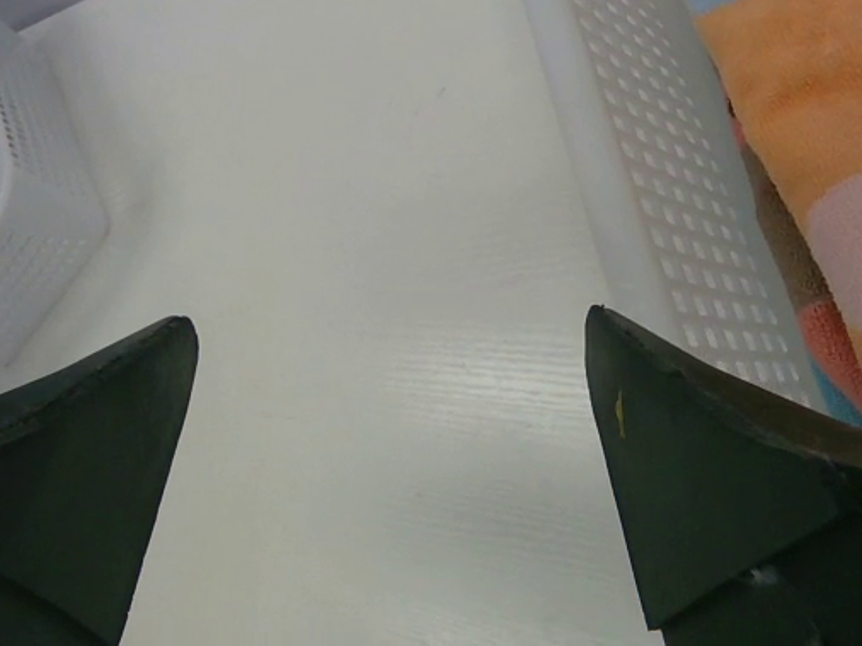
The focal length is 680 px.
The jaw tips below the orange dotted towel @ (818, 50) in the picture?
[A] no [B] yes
[B] yes
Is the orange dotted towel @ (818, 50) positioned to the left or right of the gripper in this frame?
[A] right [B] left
[A] right
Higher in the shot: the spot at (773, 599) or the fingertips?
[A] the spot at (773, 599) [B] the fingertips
[B] the fingertips
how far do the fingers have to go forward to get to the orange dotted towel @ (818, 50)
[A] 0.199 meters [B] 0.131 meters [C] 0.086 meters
[C] 0.086 meters
